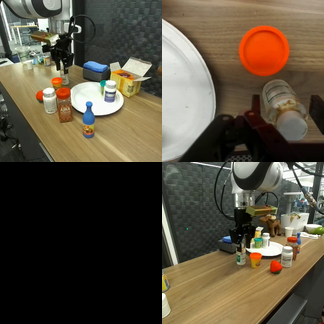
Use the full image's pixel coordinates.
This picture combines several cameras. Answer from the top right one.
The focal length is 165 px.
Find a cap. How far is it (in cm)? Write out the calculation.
Location: (292, 126)
Endpoints: (283, 113), (300, 139)
Apparent span = sqrt((300 - 283)**2 + (139 - 113)**2) = 31 px
True span ~ 2.8 cm
Depth = focal length * true span / apparent span = 165 * 2.8 / 31 = 14.9 cm
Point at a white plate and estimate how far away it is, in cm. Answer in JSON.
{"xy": [172, 74], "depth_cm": 22.4}
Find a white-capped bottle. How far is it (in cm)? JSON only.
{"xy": [282, 105], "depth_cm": 16.1}
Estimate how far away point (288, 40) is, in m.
0.218
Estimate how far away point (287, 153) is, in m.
0.076
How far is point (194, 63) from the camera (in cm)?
20.1
